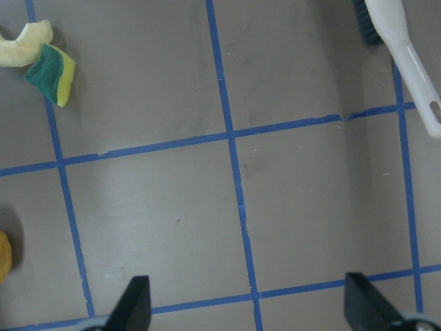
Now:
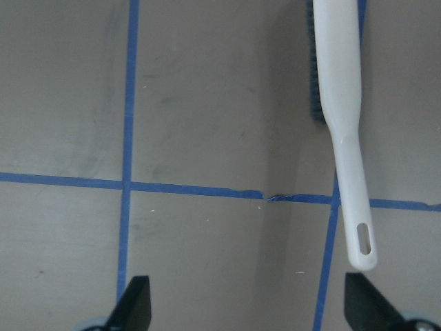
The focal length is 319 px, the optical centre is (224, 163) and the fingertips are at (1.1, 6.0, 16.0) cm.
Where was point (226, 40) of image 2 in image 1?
[283, 2]
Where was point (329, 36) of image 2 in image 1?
out of view
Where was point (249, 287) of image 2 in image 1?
[347, 196]
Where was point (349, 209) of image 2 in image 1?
[419, 94]
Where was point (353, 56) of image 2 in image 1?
out of view
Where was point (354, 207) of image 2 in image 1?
[422, 91]
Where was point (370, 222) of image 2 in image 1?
[438, 100]
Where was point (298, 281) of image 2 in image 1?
[386, 182]
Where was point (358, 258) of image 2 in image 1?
[436, 128]
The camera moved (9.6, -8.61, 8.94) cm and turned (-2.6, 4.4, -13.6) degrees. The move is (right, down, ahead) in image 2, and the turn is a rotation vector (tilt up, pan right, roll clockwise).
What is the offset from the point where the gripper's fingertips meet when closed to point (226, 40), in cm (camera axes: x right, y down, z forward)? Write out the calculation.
In image 1: (283, 2)
Lens distortion: small
With the camera's turn undone = (283, 2) rotated by (2.6, -4.4, 13.6) degrees = (297, 2)
Shift in x = 297 - 226 = 71 px
Pixels from centre = 297 - 224 = 73 px
Depth = (focal length · move right - pixels from centre · move ahead) / shift = (319 · 9.6 - 73 · 8.94) / 71 = (3062.4 - 652.62) / 71 = 2409.78 / 71 = 33.9 cm
Right of the camera = (x - centre x) · depth / focal length = (226 - 224) · 33.9 / 319 = 0.2 cm
Down from the camera = (y - centre y) · depth / focal length = (40 - 163) · 33.9 / 319 = -13.1 cm
Offset = (right, down, depth) - fingertips = (0.2, -13.1, 33.9) - (1.1, 6.0, 16.0) = (-0.9, -19.1, 17.9) cm
Would closing now pinch that exact spot? no
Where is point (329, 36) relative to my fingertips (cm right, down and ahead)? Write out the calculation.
In image 1: out of view, so can't triangulate
Depth ≈ 28.7 cm
Right of the camera = (x - centre x) · depth / focal length = (329 - 224) · 28.7 / 319 = 9.4 cm
Down from the camera = (y - centre y) · depth / focal length = (36 - 163) · 28.7 / 319 = -11.4 cm
Offset = (right, down, depth) - fingertips = (9.4, -11.4, 28.7) - (1.1, 6.0, 16.0) = (8.3, -17.4, 12.7) cm
Would closing now pinch that exact spot? no
